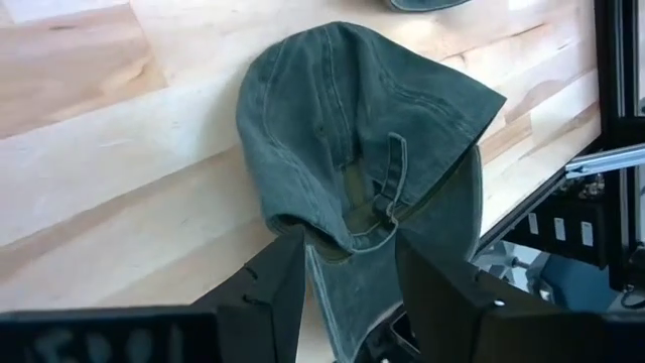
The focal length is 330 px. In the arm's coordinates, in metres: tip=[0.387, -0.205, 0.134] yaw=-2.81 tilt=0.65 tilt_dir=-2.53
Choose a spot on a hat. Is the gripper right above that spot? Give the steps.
Hat: pixel (364, 120)
Going straight down, the gripper lands at: (280, 210)
Offset right in the picture ≈ 0.095 m
Offset up in the picture ≈ 0.041 m
Picture right, in the arm's axes = (cos(yaw), sin(yaw)) = (cos(-2.81), sin(-2.81)) = (-0.946, -0.326)
Picture up, in the arm's axes = (-sin(yaw), cos(yaw)) = (0.326, -0.946)
Move = offset right × picture right + offset up × picture up = 0.095 × (-0.946, -0.326) + 0.041 × (0.326, -0.946) = (-0.077, -0.070) m
New position = tip + move = (0.387, -0.205) + (-0.077, -0.070) = (0.310, -0.275) m
Distance to move = √((-0.077)² + (-0.070)²) = 0.104 m
Lined up (within 0.02 m)? 0.104 ≥ 0.02, so no
